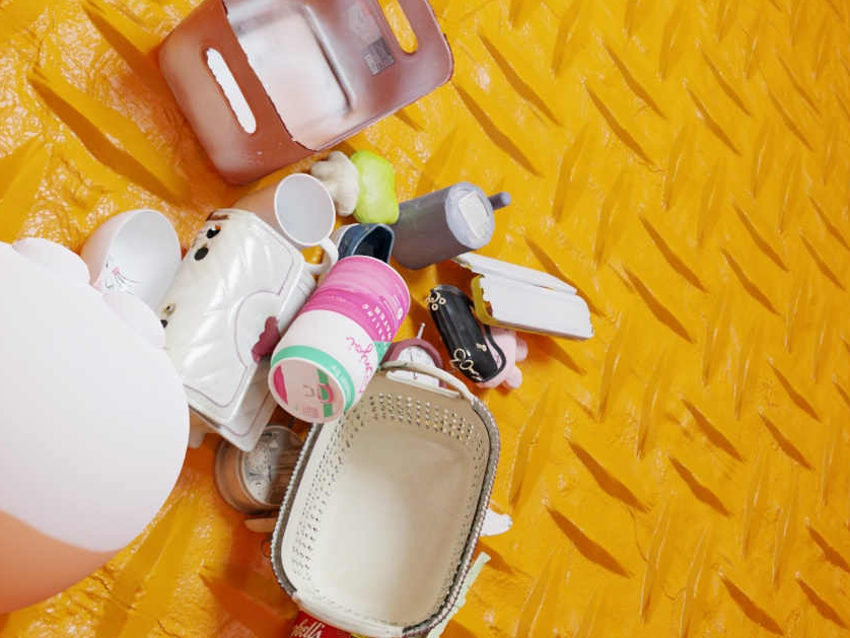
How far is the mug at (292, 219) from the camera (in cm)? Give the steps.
Endpoints: (251, 193), (335, 261)
Physical size ≈ 11.2 cm
Size in the image = sqrt((335 - 251)^2 + (261 - 193)^2) = 108 px
Focal length ≈ 930 px
Depth = focal length * physical size / size in the image = 930 * 11.2 / 108 = 96.4 cm
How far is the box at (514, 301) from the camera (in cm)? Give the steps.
Endpoints: (454, 259), (592, 335)
Physical size ≈ 19.8 cm
Size in the image = sqrt((592 - 454)^2 + (335 - 259)^2) = 158 px
Depth = focal length * physical size / size in the image = 930 * 19.8 / 158 = 116.5 cm
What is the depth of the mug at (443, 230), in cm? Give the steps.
Endpoints: (393, 242), (510, 201)
Physical size ≈ 14.6 cm
Size in the image = sqrt((510 - 393)^2 + (242 - 201)^2) = 124 px
Depth = focal length * physical size / size in the image = 930 * 14.6 / 124 = 109.5 cm
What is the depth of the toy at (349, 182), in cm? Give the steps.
Endpoints: (310, 172), (394, 172)
Physical size ≈ 9.5 cm
Size in the image = 394 - 310 = 84 px
Depth = focal length * physical size / size in the image = 930 * 9.5 / 84 = 105.2 cm
